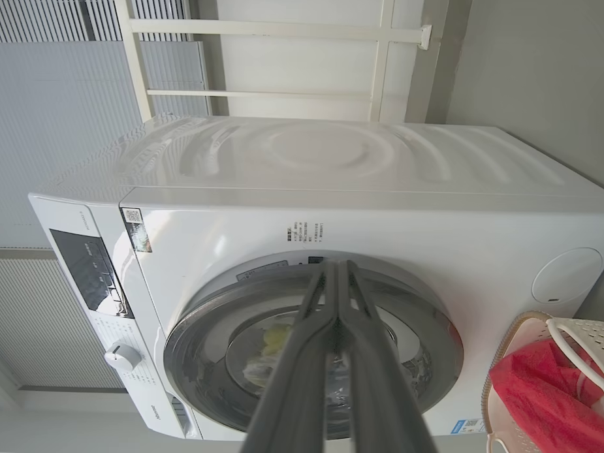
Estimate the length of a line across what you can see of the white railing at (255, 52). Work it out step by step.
Actual span: about 74.9 cm
Endpoints: (125, 52), (387, 52)
Span in the image = 387 - 125 = 262 px
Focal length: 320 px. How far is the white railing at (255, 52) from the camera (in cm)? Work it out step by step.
Depth = focal length * actual span / span in the image = 320 * 74.9 / 262 = 91.5 cm
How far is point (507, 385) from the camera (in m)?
0.422
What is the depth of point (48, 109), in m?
1.089
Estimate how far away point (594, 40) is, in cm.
48.6
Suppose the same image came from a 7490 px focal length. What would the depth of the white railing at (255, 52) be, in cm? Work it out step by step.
Depth = focal length * actual span / span in the image = 7490 * 74.9 / 262 = 2141.2 cm
